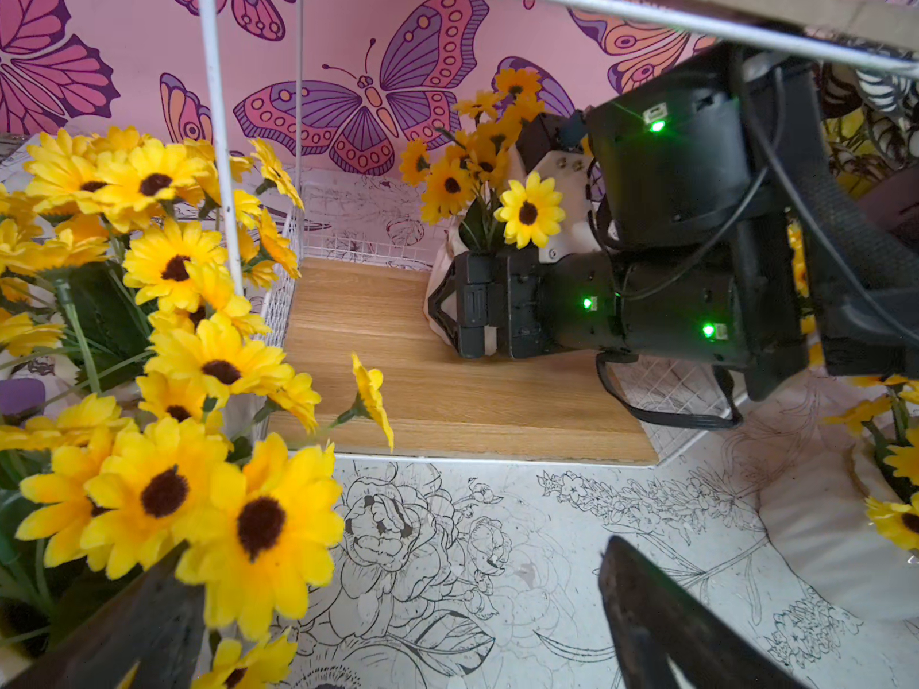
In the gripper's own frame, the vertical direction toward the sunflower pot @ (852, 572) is down.
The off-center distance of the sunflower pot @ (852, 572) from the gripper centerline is 0.27 meters right.
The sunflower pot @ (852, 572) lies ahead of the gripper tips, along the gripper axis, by 0.09 meters.
